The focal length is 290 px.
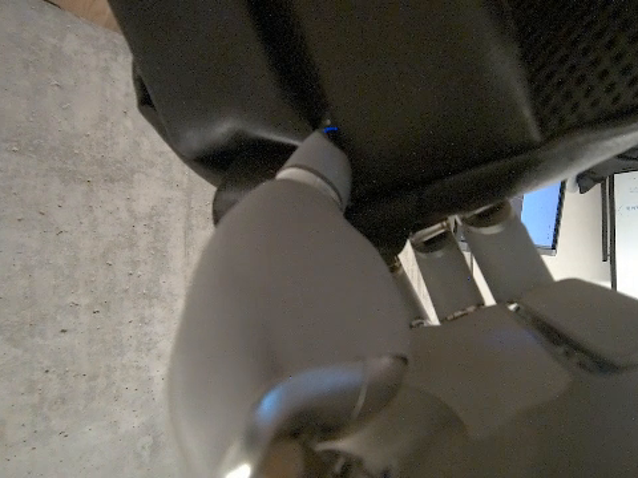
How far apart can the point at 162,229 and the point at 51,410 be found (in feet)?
1.268

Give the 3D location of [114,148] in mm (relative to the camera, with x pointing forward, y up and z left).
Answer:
(730, 183, 444)

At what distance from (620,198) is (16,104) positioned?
2154 millimetres

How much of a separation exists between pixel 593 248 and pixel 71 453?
2331mm

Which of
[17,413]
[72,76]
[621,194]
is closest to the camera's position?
[17,413]

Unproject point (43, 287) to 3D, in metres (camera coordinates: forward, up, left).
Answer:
(0.641, -0.089, 0.523)

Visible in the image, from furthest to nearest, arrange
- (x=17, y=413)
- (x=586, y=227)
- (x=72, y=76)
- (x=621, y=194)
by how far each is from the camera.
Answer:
(x=586, y=227), (x=621, y=194), (x=72, y=76), (x=17, y=413)

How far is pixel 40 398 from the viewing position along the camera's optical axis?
0.627 meters

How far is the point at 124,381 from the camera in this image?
2.334 ft

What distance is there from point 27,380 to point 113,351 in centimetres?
12.8

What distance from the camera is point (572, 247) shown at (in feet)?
5.332

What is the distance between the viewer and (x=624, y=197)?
1279mm

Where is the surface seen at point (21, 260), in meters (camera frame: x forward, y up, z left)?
(0.626, -0.040, 0.543)

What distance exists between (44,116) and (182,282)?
39.6 cm

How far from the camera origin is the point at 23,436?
0.609 meters

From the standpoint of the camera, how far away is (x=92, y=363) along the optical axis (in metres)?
0.679

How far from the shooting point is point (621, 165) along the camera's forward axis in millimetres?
1147

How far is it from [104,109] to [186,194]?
22.0 centimetres

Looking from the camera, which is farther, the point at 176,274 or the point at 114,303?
the point at 176,274

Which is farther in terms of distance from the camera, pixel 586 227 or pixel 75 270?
pixel 586 227

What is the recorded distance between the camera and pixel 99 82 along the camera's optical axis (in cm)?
71.9

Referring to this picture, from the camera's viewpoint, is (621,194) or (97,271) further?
(621,194)

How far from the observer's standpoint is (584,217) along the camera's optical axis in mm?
1592
